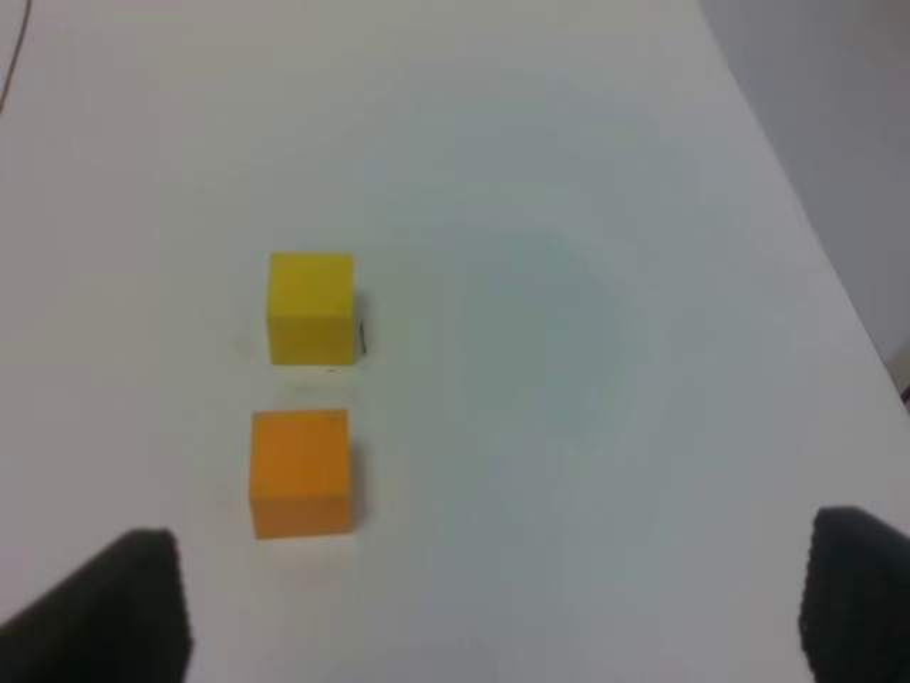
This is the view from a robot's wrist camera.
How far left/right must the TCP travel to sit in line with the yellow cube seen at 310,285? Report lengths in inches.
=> 2.5 in left to line up with the yellow cube seen at 310,285.
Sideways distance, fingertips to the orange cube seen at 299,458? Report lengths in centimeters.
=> That's 6.1 cm left.
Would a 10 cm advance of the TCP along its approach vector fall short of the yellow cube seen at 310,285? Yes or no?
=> Yes.
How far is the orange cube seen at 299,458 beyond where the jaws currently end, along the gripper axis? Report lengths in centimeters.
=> 21.3 cm.
